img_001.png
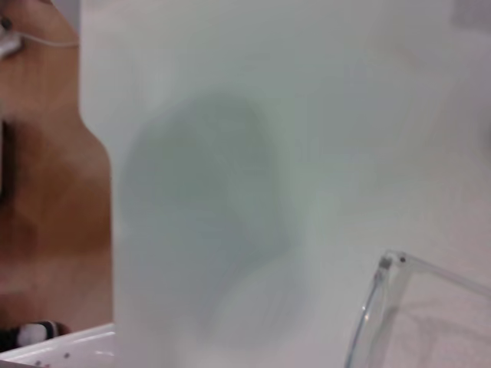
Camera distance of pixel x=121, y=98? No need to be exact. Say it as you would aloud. three hundred fifty-three millimetres
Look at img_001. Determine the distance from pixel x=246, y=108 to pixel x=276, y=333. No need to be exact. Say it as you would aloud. one hundred fifty-two millimetres
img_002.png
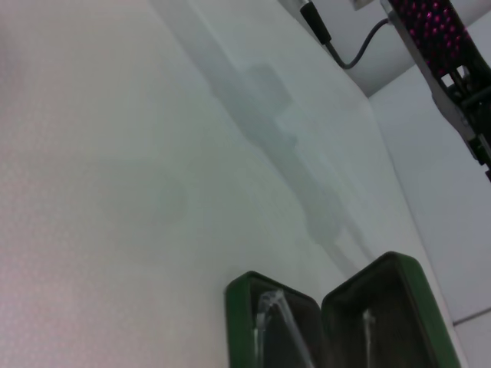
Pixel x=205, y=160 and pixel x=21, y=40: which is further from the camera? pixel x=205, y=160
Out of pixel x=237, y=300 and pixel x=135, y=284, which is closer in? pixel x=135, y=284
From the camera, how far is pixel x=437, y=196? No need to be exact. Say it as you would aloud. five hundred forty-nine millimetres
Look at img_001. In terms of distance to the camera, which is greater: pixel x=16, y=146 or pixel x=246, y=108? pixel x=16, y=146
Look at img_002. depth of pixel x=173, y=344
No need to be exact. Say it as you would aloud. two hundred five millimetres
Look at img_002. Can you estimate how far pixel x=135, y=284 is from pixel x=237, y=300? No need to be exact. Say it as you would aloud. fifty-six millimetres
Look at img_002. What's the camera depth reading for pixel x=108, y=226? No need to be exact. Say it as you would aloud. two hundred ten millimetres
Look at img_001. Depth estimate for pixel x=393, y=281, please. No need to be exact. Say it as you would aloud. two hundred fifty-five millimetres
